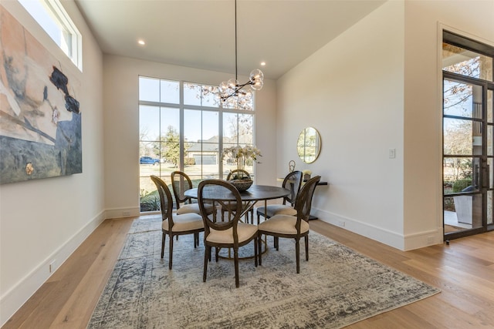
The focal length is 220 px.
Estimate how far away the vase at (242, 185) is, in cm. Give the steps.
Edges: (229, 182), (253, 180)
Physical size ≈ 28.8 cm
Size in pixels = √((253 - 229)² + (182 - 180)²) = 24 px
Depth = focal length · physical size / size in pixels = 220 · 28.8 / 24 = 264.0 cm
